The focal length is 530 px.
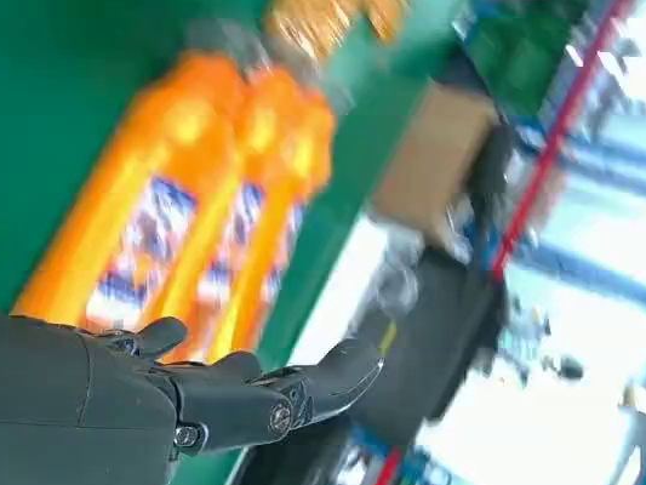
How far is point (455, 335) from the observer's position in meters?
1.027

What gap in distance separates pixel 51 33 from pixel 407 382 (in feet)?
3.004

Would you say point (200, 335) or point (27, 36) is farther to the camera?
point (200, 335)

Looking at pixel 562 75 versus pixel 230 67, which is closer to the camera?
pixel 230 67

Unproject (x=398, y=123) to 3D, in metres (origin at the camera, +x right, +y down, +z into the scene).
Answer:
(0.114, -0.186, 0.835)

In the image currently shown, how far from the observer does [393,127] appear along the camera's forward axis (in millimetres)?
822

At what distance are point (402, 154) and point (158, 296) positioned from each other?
23.39 inches

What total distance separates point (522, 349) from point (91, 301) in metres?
4.614

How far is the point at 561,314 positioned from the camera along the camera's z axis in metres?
4.584

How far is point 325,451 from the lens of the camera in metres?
0.946

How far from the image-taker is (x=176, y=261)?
1.182 feet

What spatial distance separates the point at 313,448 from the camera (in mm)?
916

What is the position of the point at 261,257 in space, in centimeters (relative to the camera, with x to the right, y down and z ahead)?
(-5.6, 1.3, 46.8)

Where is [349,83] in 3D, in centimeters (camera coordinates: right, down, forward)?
(3.0, -18.9, 62.8)

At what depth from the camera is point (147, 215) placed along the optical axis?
0.319 meters

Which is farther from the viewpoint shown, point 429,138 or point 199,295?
point 429,138

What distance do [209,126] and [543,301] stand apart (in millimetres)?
4720

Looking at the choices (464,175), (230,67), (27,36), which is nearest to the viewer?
(27,36)

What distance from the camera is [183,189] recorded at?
33.8 centimetres

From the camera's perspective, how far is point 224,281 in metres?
0.421

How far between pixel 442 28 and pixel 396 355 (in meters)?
0.601

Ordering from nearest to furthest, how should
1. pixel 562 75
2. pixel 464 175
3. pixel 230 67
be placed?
pixel 230 67, pixel 464 175, pixel 562 75

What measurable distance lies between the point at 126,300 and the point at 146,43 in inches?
6.53
